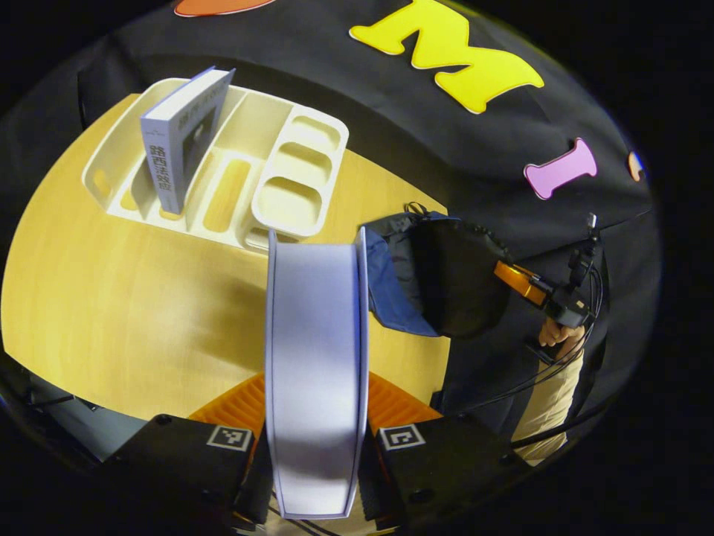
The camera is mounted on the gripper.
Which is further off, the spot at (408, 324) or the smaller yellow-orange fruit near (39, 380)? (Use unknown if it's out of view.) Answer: unknown
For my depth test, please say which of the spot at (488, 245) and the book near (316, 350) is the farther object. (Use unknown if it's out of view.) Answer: the spot at (488, 245)
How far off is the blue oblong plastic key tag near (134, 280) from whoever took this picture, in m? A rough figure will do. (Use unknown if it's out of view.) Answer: unknown
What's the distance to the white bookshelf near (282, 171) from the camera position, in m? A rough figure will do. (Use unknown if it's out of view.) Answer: around 0.28 meters
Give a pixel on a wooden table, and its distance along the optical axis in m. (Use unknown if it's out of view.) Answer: (126, 298), 0.23 meters
